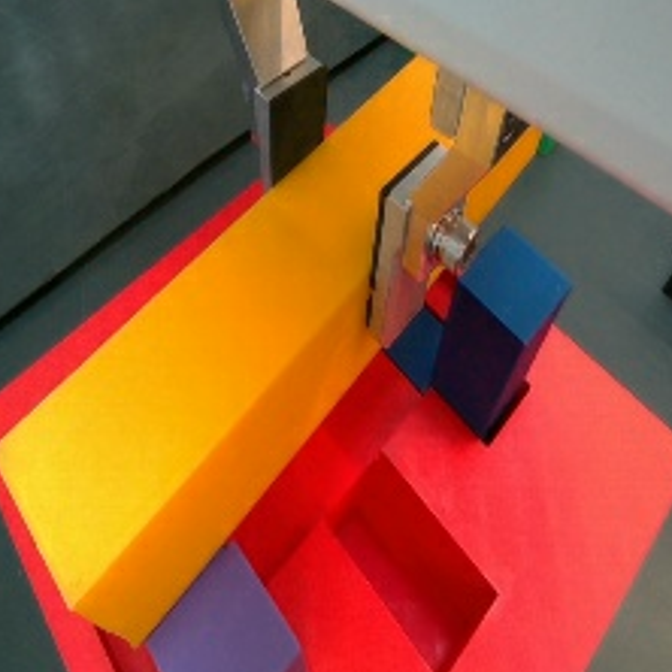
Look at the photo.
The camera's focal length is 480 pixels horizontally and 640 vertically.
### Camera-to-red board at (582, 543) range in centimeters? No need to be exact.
19

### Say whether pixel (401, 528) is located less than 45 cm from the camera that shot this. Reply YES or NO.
YES.

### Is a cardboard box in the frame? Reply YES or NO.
NO.

